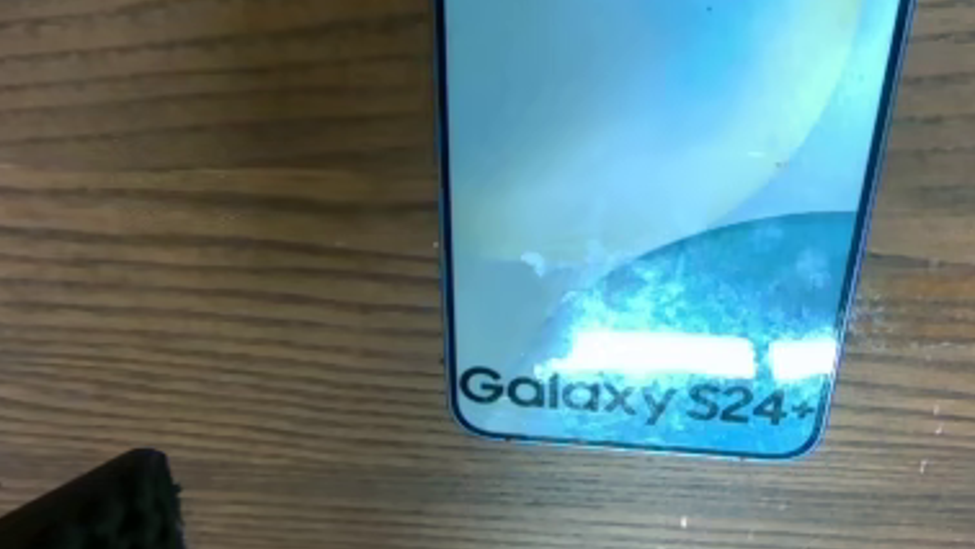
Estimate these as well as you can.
Q1. Report the distance the phone at [666, 96] lies ahead of the fingertips along the gripper's heading.
A1. Approximately 0.061 m

Q2. the move, not forward, that aims the claw at the phone at [666, 96]?
A2. 0.014 m right, 0.026 m up

